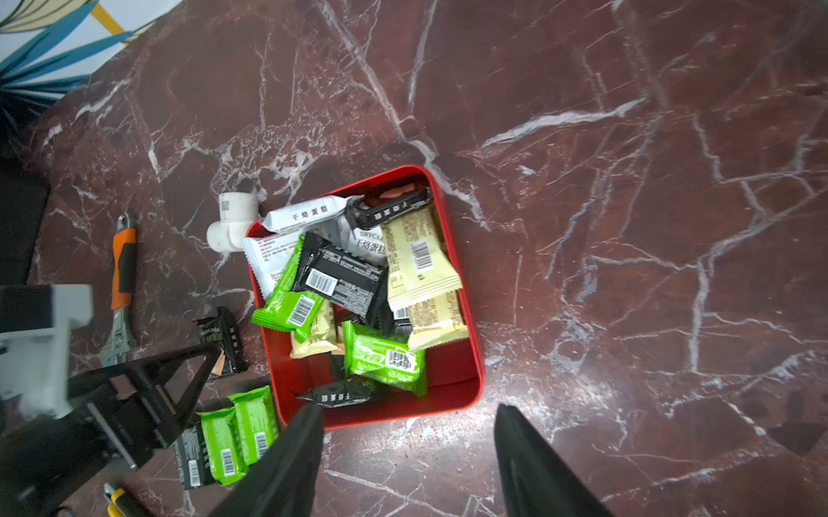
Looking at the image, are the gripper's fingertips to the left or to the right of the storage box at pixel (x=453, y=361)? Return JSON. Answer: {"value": "left"}
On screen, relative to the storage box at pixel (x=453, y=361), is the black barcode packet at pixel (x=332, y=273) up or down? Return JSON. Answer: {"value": "up"}
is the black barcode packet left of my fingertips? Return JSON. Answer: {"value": true}
